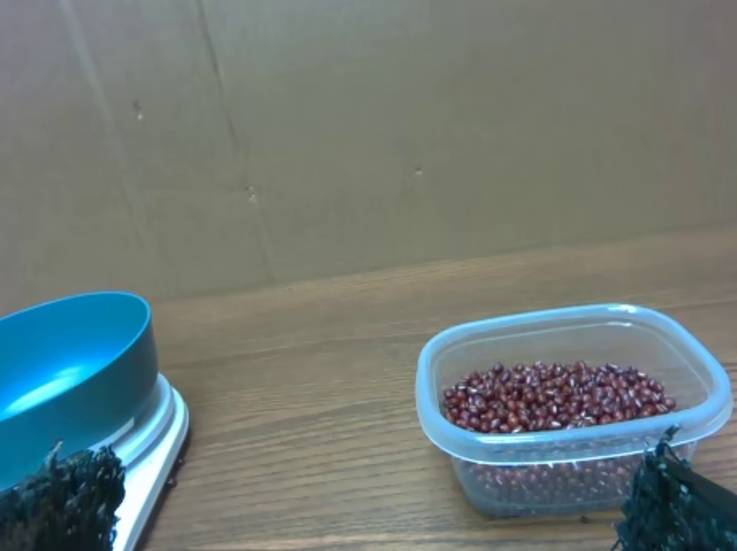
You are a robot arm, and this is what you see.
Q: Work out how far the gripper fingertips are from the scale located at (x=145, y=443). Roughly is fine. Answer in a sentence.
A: From the fingertips, the distance to the scale located at (x=145, y=443) comes to 31 centimetres.
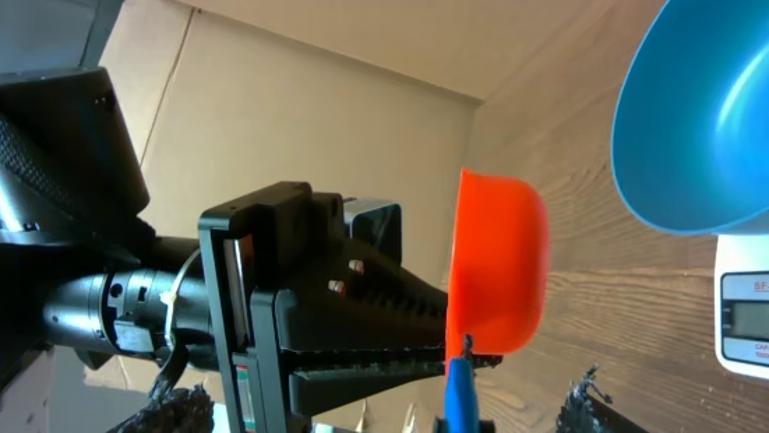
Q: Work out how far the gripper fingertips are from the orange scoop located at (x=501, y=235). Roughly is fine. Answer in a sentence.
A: From the fingertips, the distance to the orange scoop located at (x=501, y=235) comes to 5 centimetres.
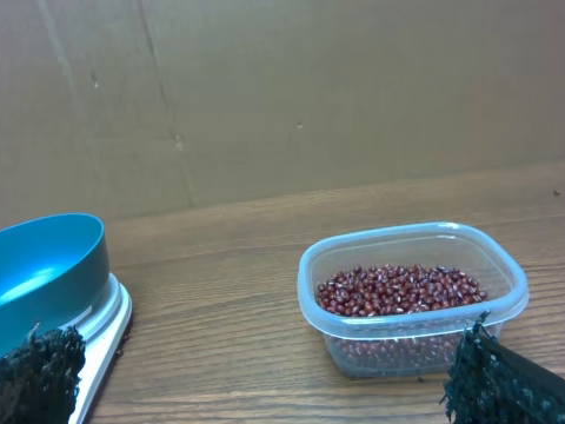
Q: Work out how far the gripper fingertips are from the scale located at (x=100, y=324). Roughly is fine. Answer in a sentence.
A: From the fingertips, the distance to the scale located at (x=100, y=324) comes to 31 centimetres.
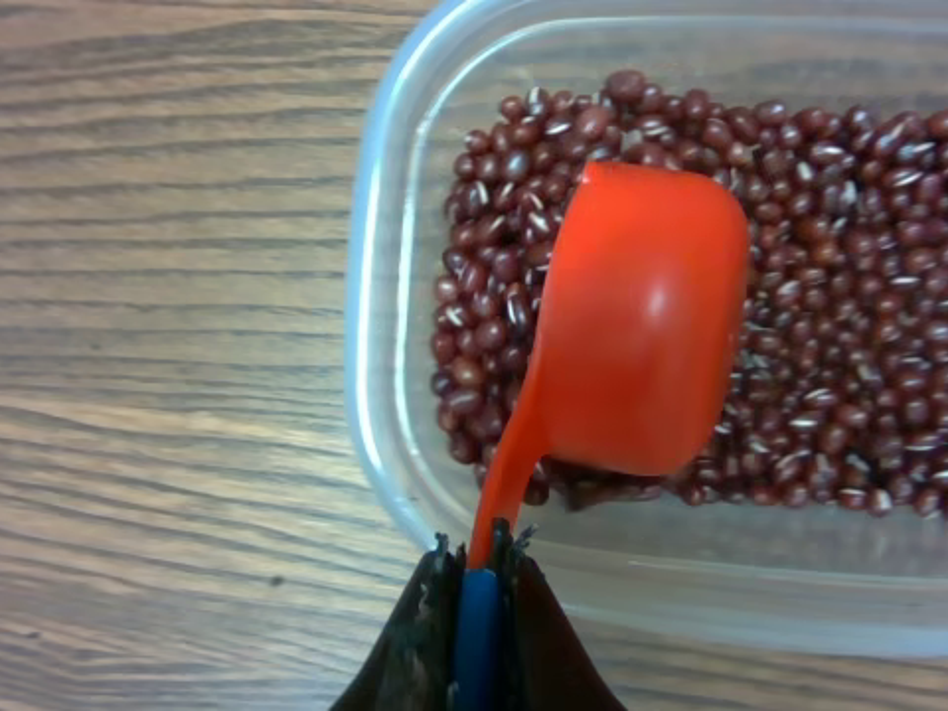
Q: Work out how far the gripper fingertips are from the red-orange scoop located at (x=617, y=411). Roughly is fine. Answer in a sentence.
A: From the fingertips, the distance to the red-orange scoop located at (x=617, y=411) comes to 4 centimetres.
